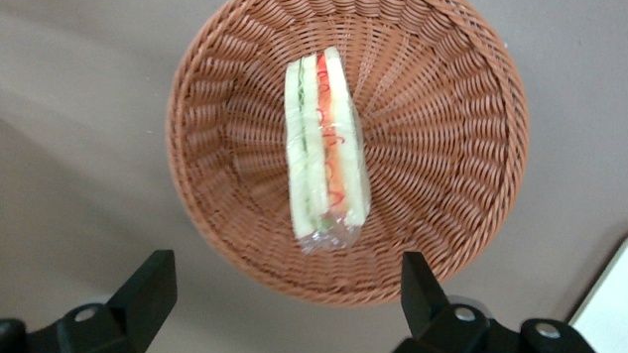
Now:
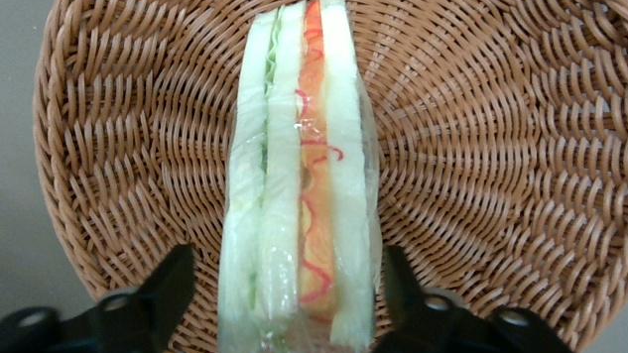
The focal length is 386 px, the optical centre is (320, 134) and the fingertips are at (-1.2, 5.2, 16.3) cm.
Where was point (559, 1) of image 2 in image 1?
[457, 45]
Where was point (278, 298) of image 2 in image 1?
[320, 207]
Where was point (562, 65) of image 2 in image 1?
[467, 78]
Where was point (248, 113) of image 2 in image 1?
[292, 123]
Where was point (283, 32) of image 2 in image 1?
[305, 74]
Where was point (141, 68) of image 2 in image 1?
[220, 99]
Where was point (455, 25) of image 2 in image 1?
[405, 59]
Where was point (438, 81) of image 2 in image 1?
[397, 93]
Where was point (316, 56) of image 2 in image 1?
[326, 88]
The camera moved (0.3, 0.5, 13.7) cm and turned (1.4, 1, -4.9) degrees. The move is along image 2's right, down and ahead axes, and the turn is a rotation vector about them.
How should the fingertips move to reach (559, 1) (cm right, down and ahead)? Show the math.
Same point in image 1: (457, 45)
Lens distortion: small
Without the rotation = (457, 45) rotated by (-1.4, -1, 4.9) degrees = (455, 67)
Parallax in x = 455 - 559 = -104 px
Pixels from centre = 455 - 320 = 135 px
Depth = (focal length * move right - pixels from centre * move ahead) / parallax = (386 * 0.3 - 135 * 13.7) / (-104) = (115.8 - 1849.5) / (-104) = -1733.7 / (-104) = 16.7 cm
Right of the camera = (x - centre x) * depth / focal length = (559 - 320) * 16.7 / 386 = 10.3 cm
Down from the camera = (y - centre y) * depth / focal length = (1 - 134) * 16.7 / 386 = -5.8 cm
Offset = (right, down, depth) - fingertips = (10.3, -5.8, 16.7) - (-1.2, 5.2, 16.3) = (11.5, -11.0, 0.4) cm
Between the fingers? no
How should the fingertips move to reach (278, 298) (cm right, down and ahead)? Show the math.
Same point in image 1: (320, 207)
Lens distortion: small
Without the rotation = (320, 207) rotated by (-1.4, -1, 4.9) degrees = (307, 216)
Parallax in y = 216 - 298 = -82 px
Pixels from centre = 216 - 134 = 82 px
Depth = (focal length * move down - pixels from centre * move ahead) / parallax = (386 * 0.5 - 82 * 13.7) / (-82) = (193 - 1123.4) / (-82) = -930.4 / (-82) = 11.3 cm
Right of the camera = (x - centre x) * depth / focal length = (278 - 320) * 11.3 / 386 = -1.2 cm
Down from the camera = (y - centre y) * depth / focal length = (298 - 134) * 11.3 / 386 = 4.8 cm
Offset = (right, down, depth) - fingertips = (-1.2, 4.8, 11.3) - (-1.2, 5.2, 16.3) = (0.0, -0.4, -5.0) cm
Between the fingers? maybe
